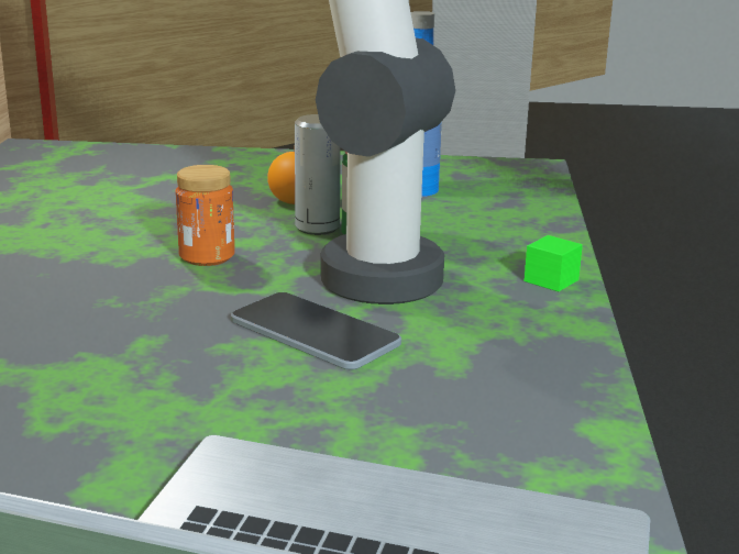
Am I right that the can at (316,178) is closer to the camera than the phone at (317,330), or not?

No.

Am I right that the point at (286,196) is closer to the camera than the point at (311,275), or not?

No.

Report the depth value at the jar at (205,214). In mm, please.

1112 millimetres.

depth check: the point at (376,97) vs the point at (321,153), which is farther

The point at (321,153).

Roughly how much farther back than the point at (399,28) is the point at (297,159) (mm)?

220 millimetres.

